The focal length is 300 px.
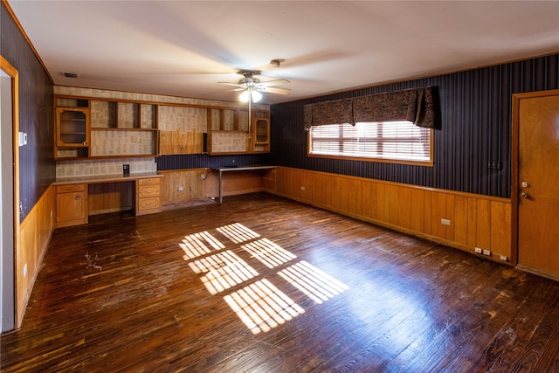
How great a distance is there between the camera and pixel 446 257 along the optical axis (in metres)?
3.89

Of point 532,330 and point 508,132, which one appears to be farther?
point 508,132

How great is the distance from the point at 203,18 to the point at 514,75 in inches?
139

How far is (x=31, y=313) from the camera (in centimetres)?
255

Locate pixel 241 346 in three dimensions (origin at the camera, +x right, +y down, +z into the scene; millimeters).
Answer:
(-275, 1157, 2199)

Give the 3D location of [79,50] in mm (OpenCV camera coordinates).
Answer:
(-2149, -1467, 3271)

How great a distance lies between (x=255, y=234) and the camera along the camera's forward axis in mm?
4754

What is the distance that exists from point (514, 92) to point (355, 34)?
2216 millimetres

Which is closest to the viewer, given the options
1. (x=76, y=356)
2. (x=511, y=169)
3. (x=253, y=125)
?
(x=76, y=356)

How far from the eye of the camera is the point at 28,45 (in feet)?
9.91

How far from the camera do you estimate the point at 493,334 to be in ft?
7.66

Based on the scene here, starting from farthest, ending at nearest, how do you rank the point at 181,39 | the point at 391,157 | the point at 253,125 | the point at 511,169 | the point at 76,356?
the point at 253,125 → the point at 391,157 → the point at 511,169 → the point at 181,39 → the point at 76,356

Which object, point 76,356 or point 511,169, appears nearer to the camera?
point 76,356

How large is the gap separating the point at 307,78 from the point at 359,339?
365 centimetres

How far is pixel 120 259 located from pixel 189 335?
75.6 inches

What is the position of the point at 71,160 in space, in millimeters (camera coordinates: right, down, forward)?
(-3794, -477, 5535)

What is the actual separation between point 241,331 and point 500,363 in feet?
5.93

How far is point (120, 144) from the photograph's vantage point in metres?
6.09

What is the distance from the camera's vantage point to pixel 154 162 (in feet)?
21.3

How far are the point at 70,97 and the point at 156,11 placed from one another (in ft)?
13.5

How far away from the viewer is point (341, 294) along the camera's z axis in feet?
9.60

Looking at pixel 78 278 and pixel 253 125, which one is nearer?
pixel 78 278

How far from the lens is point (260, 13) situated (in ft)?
7.66
